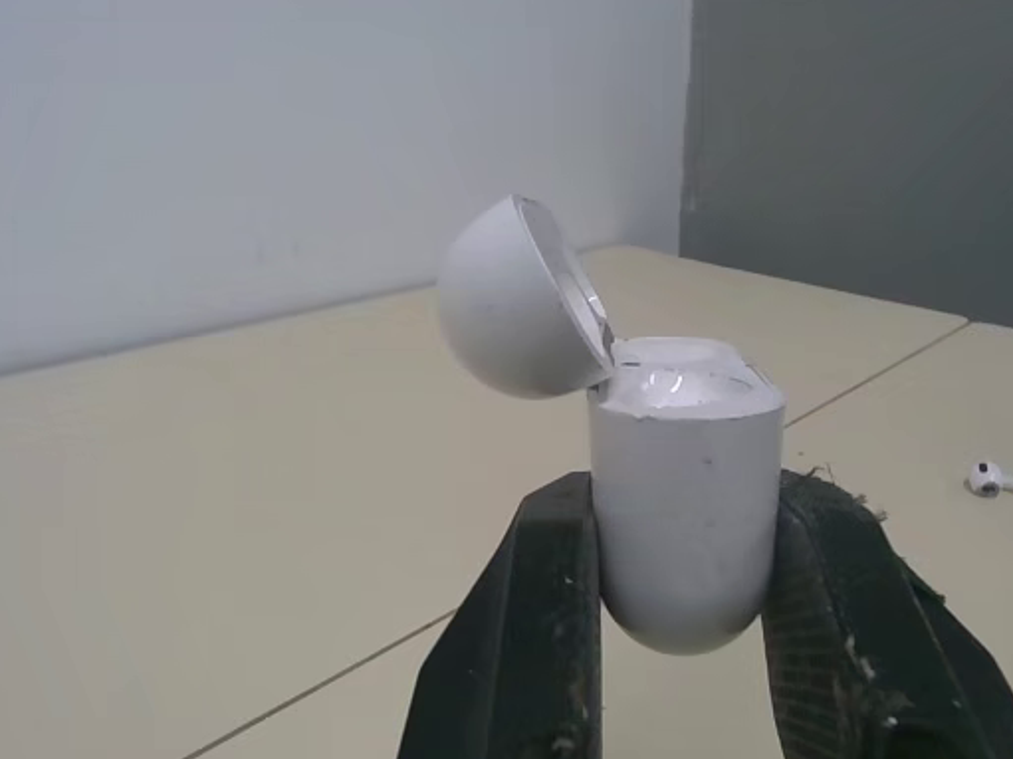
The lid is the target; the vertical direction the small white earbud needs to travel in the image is up.
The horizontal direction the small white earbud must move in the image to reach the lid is left.
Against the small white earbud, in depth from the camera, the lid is closer.
